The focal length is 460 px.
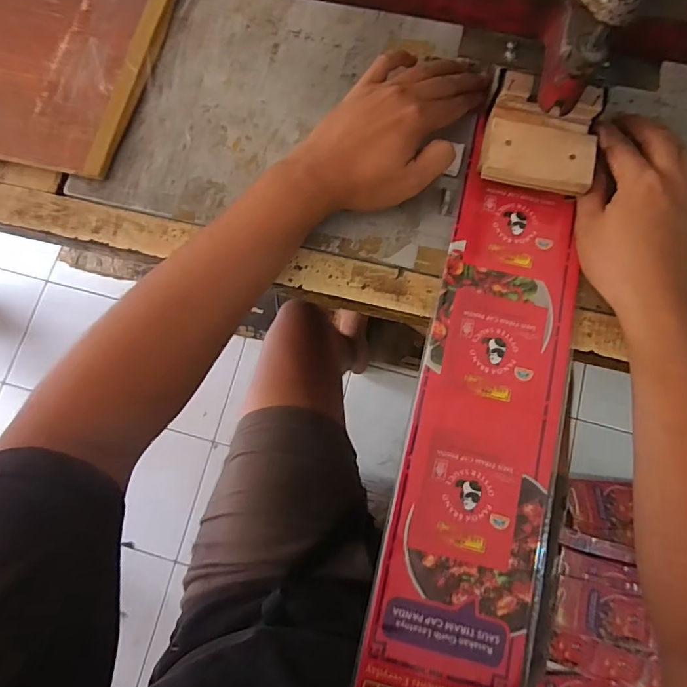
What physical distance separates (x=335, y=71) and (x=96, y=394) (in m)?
0.337

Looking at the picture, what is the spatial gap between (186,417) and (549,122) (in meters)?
1.076

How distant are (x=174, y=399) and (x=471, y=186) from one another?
291 mm

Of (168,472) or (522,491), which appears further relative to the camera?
(168,472)

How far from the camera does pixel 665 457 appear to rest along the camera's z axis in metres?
0.334

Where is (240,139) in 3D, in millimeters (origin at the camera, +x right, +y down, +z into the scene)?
(-90, -178, 396)

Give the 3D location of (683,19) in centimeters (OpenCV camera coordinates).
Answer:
(24.3, -23.1, 32.9)

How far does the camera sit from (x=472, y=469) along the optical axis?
0.343 metres

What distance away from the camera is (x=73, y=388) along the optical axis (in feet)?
0.981

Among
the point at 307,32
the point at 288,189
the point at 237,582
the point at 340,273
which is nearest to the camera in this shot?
the point at 288,189

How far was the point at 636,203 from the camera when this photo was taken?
1.067 ft

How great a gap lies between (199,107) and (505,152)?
26.4cm

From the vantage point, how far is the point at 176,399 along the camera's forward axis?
34.7 cm

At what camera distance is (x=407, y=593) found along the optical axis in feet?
1.078

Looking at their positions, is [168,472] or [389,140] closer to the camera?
[389,140]

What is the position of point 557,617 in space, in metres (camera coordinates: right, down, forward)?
(0.464, 0.593, 1.033)

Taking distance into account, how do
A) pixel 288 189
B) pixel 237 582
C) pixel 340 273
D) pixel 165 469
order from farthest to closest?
pixel 165 469, pixel 237 582, pixel 340 273, pixel 288 189

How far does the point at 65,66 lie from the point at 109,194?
0.421 ft

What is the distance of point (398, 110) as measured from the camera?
13.27 inches

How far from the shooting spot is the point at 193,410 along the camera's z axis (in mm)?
1219

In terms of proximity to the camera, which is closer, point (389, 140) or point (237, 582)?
point (389, 140)

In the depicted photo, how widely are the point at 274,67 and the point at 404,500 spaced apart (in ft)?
1.265

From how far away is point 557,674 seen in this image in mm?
1145
